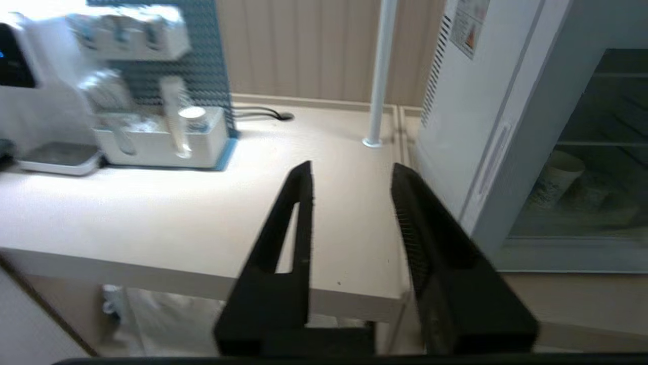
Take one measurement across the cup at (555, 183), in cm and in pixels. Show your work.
Real size ≈ 11.3 cm
Edge pixels: (542, 209), (571, 155)
Size in the image = √((571 - 542)² + (209 - 155)²) = 61 px
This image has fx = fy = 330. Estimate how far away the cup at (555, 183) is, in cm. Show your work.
Depth = focal length × real size / size in the image = 330 × 11.3 / 61 = 61.1 cm
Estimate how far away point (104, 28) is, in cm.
69.0
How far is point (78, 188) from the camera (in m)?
0.759
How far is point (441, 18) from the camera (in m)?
0.874
